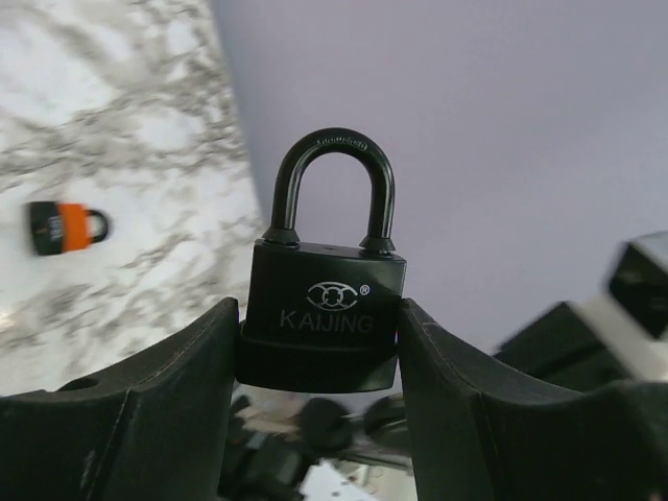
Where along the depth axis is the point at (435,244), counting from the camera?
Estimated at 60.7 cm.
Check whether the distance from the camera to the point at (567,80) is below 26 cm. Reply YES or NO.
NO
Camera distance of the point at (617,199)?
Estimated at 49.2 cm.
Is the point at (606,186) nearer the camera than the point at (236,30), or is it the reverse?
The point at (606,186) is in front.
